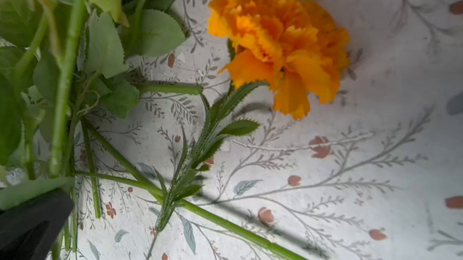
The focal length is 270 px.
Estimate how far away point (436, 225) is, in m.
0.125
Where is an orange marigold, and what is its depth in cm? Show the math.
Location: (277, 37)
Edges: (210, 14), (340, 78)
Size in pixels = sqrt((340 - 210)^2 + (78 - 14)^2) = 145 px
Real size ≈ 6.6 cm
Depth = focal length * real size / size in pixels = 270 * 6.6 / 145 = 12.3 cm
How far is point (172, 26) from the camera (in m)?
0.194
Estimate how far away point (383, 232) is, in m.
0.139
